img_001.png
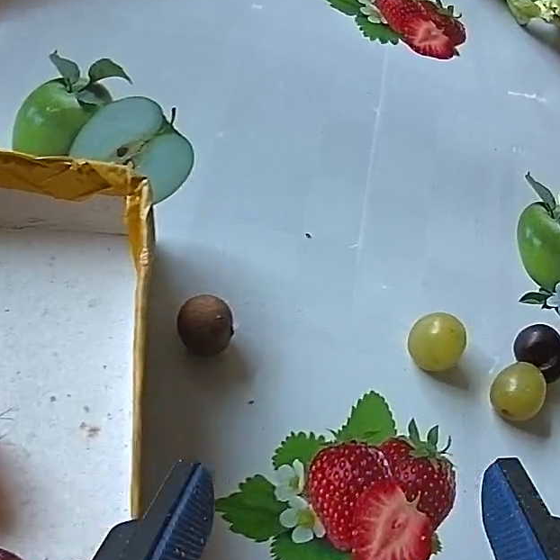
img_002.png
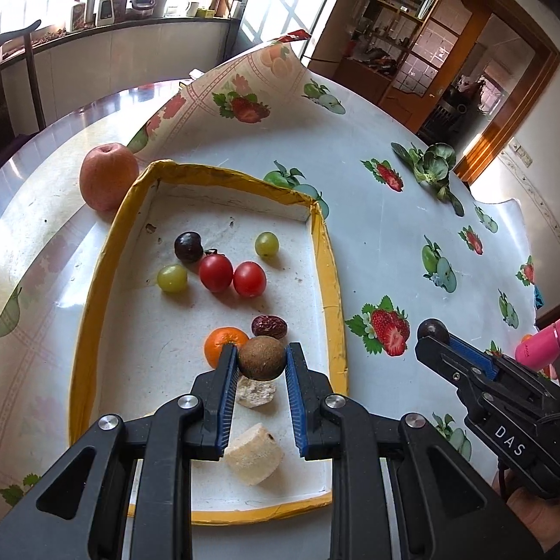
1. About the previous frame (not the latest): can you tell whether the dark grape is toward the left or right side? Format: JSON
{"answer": "right"}
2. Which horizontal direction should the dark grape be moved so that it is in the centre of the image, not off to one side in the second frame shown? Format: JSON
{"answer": "right"}
